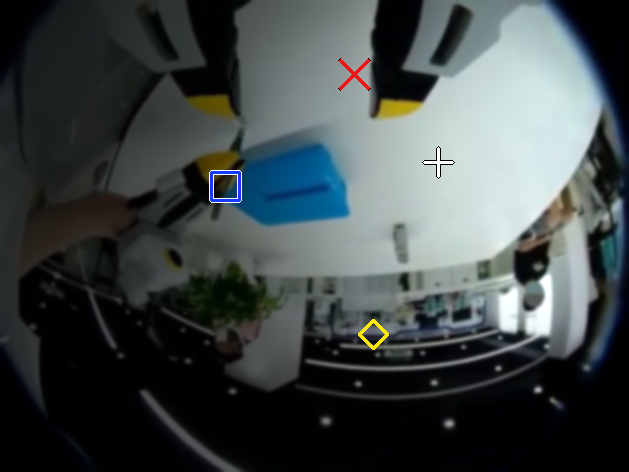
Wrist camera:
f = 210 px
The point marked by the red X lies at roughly one hundred sixty-five millimetres from the camera.
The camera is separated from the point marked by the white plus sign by two hundred fifty-six millimetres.
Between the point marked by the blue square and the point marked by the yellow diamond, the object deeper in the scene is the point marked by the yellow diamond.
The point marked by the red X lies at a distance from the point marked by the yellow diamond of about five thousand three hundred seventy-two millimetres.
